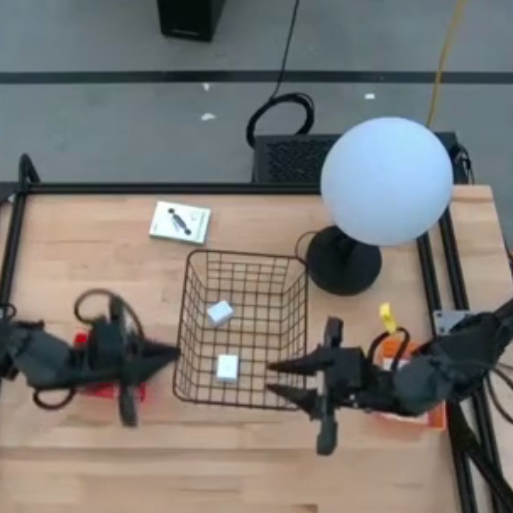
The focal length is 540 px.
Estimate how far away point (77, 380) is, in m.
0.73
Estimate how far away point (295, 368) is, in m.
0.73
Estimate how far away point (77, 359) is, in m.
0.73
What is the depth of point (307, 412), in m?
0.72
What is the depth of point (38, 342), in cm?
66.0
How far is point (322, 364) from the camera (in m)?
0.72
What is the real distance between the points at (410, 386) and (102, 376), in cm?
38.7
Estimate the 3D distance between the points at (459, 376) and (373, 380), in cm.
11.0
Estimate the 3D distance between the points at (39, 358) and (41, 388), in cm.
9.2
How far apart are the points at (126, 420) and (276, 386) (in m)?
0.20
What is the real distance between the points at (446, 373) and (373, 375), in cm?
9.8
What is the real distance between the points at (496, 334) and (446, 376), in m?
0.12
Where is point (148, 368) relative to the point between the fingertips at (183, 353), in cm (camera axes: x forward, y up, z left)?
-3.2, -1.6, 4.7
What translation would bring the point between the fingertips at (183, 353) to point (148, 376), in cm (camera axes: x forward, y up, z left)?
-0.8, -3.2, 5.0
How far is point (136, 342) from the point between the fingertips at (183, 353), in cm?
7.2
